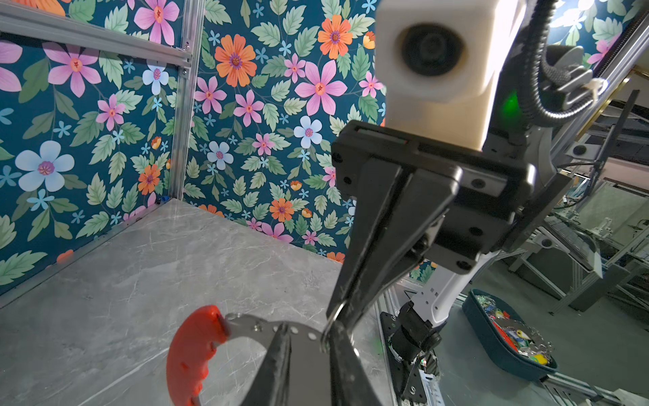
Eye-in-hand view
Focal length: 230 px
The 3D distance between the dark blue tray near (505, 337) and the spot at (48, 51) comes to 46 inches.
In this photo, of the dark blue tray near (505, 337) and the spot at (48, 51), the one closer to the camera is the spot at (48, 51).
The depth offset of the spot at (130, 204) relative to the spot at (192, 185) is -7 inches.
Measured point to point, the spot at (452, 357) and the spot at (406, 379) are 9 inches apart.
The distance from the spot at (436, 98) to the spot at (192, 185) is 33 inches.
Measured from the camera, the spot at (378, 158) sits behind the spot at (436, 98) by 2 inches.
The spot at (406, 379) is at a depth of 20 inches.
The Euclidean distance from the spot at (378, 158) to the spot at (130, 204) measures 28 inches.
